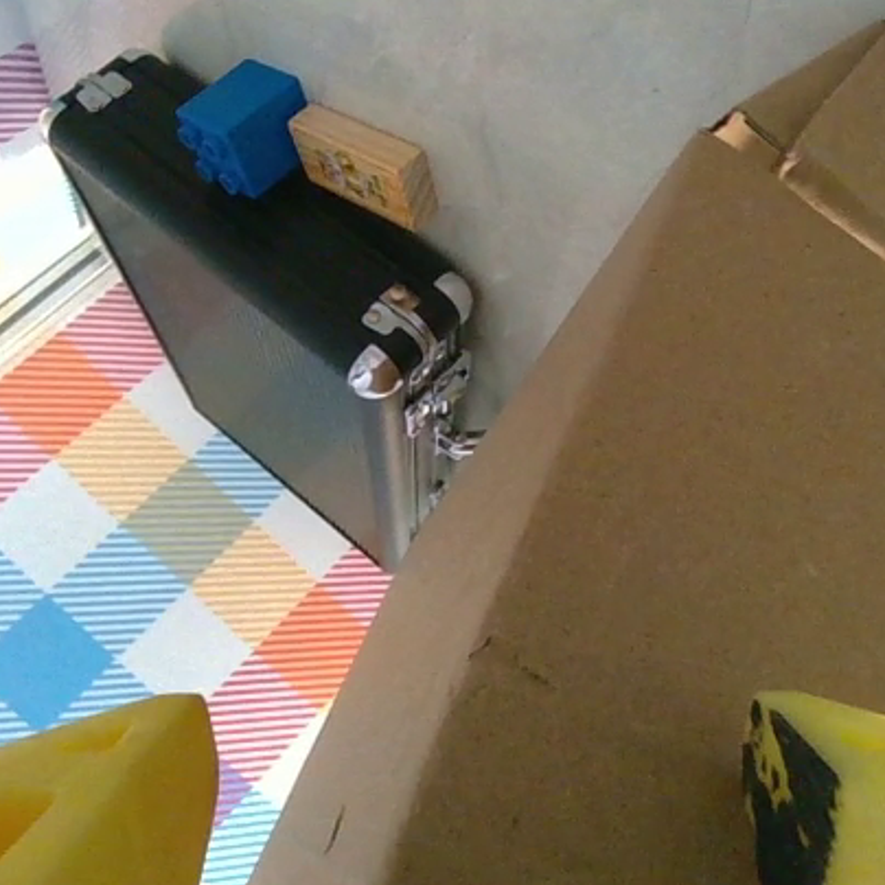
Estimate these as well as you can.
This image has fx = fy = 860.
From the blue block located at (237,128), the jaws are off to the right as seen in the photo.
The correct sideways move for the gripper to line up with the small wooden block located at (360,161) is to the left.
